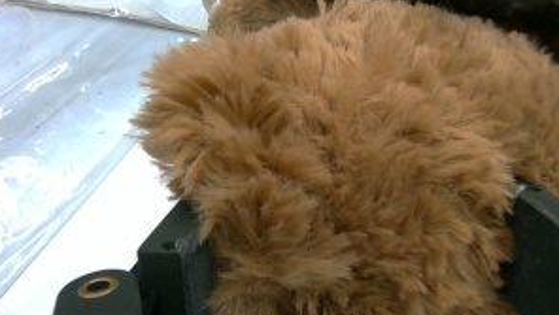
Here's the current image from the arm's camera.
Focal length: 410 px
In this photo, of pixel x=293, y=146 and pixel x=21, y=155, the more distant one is pixel x=21, y=155.
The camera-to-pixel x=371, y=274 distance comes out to 75mm.
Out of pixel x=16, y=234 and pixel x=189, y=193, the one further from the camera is pixel x=16, y=234.
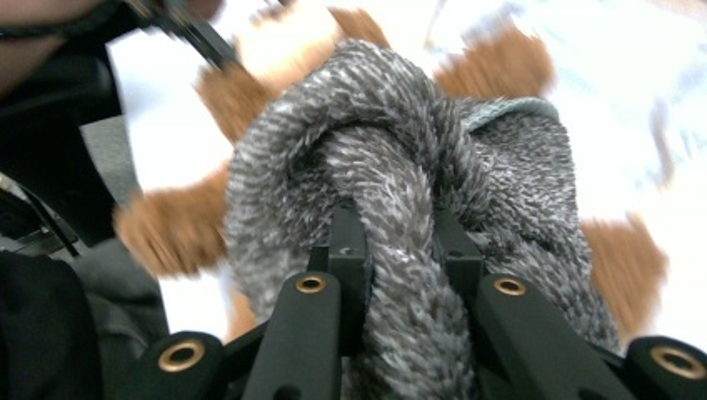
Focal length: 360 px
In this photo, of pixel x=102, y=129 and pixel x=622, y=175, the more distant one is pixel x=102, y=129.
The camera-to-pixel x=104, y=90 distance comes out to 382mm.
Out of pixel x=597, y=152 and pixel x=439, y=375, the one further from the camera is pixel x=597, y=152.
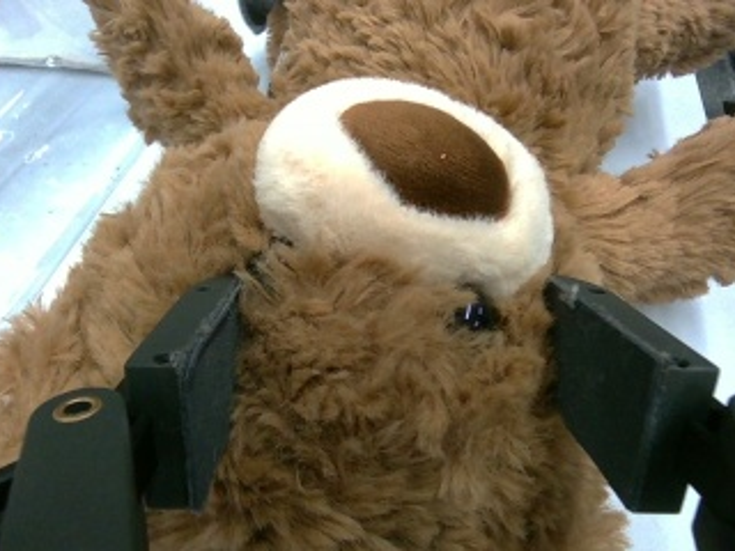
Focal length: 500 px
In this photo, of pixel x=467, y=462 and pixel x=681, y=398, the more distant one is pixel x=467, y=462.
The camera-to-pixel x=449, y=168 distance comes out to 94mm.
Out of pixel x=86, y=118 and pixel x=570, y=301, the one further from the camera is pixel x=86, y=118.
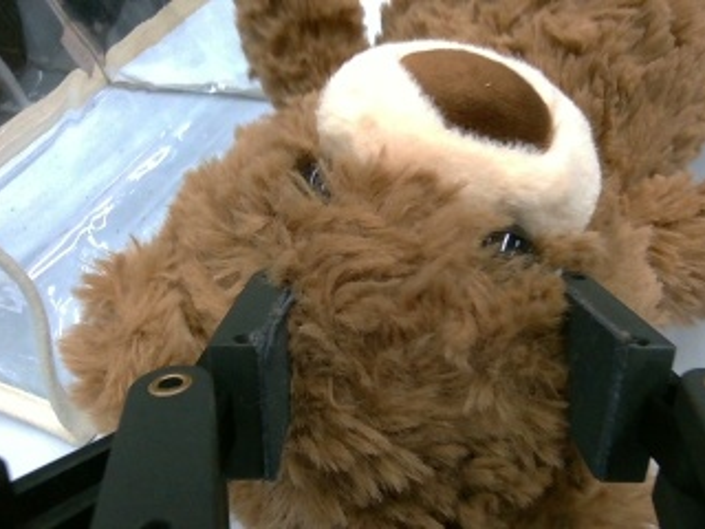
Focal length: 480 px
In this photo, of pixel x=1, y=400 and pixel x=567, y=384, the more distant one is pixel x=1, y=400.
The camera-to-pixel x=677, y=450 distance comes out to 63mm.
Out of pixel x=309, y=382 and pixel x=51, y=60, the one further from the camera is pixel x=51, y=60.
